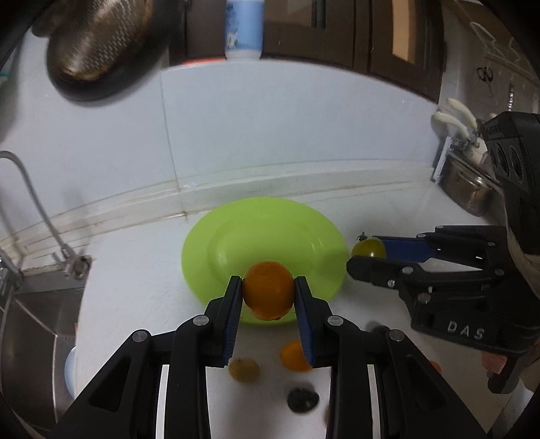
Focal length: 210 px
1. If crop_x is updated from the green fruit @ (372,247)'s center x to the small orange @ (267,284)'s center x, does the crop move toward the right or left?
Left
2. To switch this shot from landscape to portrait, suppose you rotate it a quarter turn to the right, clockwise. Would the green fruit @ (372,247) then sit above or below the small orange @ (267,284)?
Below
